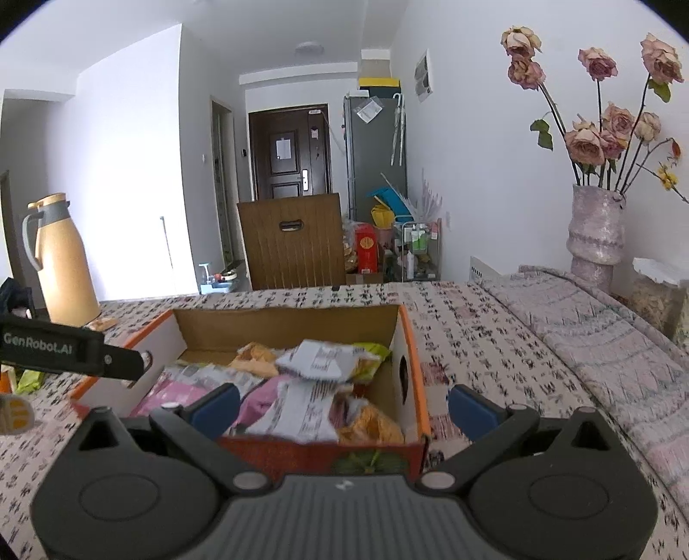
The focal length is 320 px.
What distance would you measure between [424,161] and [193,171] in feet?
6.810

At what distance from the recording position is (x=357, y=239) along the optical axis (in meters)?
1.926

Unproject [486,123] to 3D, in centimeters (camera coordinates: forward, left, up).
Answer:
(112.9, -61.5, 82.0)

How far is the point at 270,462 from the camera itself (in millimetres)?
204

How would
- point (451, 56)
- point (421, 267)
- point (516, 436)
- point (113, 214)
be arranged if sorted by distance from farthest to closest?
point (113, 214)
point (421, 267)
point (451, 56)
point (516, 436)

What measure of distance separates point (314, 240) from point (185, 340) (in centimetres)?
82.7

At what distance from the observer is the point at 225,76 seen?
9.945ft

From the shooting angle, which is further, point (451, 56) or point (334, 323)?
point (451, 56)

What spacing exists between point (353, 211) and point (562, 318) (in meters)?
2.739

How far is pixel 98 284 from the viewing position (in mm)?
2617

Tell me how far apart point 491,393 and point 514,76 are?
0.535 m

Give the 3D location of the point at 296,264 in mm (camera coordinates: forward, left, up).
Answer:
(1195, 187, 178)

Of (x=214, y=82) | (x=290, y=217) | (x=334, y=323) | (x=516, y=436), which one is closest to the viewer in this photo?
(x=516, y=436)

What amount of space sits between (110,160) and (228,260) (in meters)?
1.887

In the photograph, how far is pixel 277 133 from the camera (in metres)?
4.141

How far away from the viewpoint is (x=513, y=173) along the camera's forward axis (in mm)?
1007

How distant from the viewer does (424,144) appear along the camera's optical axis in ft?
6.979

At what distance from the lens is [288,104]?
12.829 feet

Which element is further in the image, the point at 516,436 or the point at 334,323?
the point at 334,323

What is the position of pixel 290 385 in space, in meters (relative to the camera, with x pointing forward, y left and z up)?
(0.239, 0.042, -0.056)

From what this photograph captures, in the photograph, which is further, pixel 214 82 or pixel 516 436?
pixel 214 82

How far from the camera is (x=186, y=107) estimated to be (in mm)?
2222

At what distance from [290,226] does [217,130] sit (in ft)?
9.945
